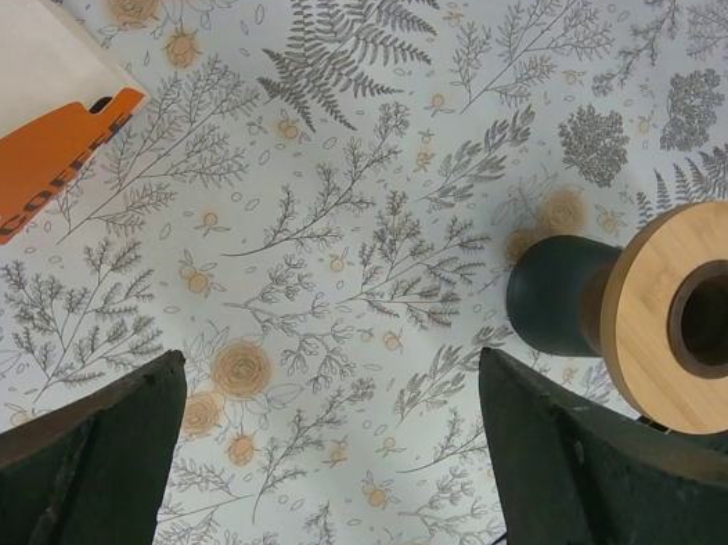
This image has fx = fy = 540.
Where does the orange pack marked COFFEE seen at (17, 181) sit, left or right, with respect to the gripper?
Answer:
left
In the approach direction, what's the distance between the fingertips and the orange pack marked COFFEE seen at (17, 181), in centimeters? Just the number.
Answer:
13.1
